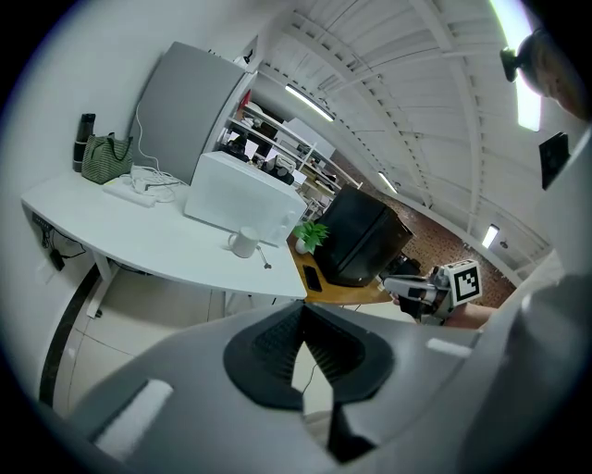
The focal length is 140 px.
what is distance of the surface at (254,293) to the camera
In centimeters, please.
I'd estimate 40.5 centimeters.
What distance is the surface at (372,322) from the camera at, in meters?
It's 0.069 meters away.
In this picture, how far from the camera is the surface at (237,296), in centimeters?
About 90.3 centimeters from the camera.
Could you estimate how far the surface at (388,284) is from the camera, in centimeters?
24.4 centimeters.
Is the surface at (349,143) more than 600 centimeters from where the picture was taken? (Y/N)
N
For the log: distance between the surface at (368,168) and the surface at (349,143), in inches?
About 44.8 inches, straight-line.
